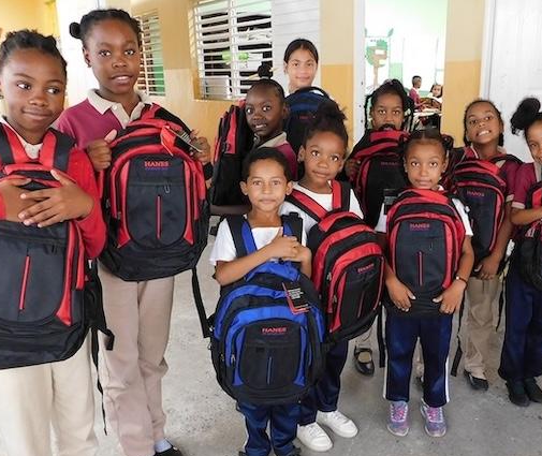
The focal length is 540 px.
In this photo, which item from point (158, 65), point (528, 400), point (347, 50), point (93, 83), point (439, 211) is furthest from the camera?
point (158, 65)

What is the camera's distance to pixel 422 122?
560 centimetres

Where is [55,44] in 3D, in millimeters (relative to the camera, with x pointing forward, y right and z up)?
(1300, -519, 440)

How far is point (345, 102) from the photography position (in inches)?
186

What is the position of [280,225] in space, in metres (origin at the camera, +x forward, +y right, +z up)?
(1.71, 0.03, 0.01)

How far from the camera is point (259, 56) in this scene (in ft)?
19.9

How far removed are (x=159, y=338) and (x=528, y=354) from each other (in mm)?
1582

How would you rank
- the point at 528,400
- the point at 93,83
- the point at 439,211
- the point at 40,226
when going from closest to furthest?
the point at 40,226 < the point at 439,211 < the point at 528,400 < the point at 93,83

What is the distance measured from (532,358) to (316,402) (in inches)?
39.1

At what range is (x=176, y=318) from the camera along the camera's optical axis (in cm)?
326

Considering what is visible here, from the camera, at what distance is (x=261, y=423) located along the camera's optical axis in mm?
1775

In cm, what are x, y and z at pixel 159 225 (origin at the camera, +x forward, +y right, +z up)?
(154, -32, 1)

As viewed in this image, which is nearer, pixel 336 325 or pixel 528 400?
pixel 336 325

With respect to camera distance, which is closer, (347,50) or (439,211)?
(439,211)

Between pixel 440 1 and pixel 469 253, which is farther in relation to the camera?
pixel 440 1

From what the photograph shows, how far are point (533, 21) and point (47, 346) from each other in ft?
10.5

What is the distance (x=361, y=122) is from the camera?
4.79 meters

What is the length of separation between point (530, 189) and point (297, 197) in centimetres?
98

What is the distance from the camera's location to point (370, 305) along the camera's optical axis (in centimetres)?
184

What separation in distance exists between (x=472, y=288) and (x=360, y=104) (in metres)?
2.75

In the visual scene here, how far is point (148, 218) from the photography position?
1526mm

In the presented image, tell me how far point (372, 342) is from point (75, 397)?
183 centimetres

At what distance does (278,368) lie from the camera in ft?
5.32
